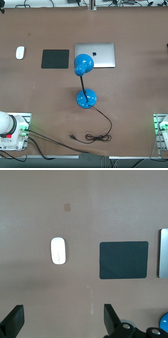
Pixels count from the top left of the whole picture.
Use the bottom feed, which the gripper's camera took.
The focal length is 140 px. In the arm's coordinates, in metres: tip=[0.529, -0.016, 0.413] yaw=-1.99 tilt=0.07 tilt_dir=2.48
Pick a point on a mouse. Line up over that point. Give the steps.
Mouse: pixel (58, 250)
Where the gripper would land: (72, 254)
Offset right in the picture ≈ -0.057 m
Offset up in the picture ≈ 0.020 m
Picture right, in the arm's axes = (cos(yaw), sin(yaw)) = (cos(-1.99), sin(-1.99)) = (-0.407, -0.913)
Picture up, in the arm's axes = (-sin(yaw), cos(yaw)) = (0.913, -0.407)
Move = offset right × picture right + offset up × picture up = -0.057 × (-0.407, -0.913) + 0.020 × (0.913, -0.407) = (0.041, 0.044) m
Goal = tip + move = (0.529, -0.016) + (0.041, 0.044) = (0.570, 0.028) m
Distance to move = √(0.041² + 0.044²) = 0.060 m
Already lined up (within 0.02 m)? 0.060 ≥ 0.02, so no
